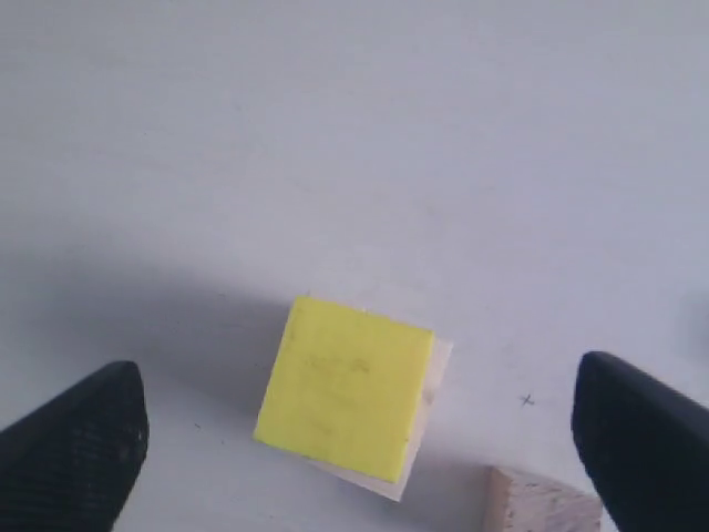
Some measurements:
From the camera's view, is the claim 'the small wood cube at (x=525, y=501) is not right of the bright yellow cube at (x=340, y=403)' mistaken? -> yes
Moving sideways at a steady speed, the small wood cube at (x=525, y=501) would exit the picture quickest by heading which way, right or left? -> right
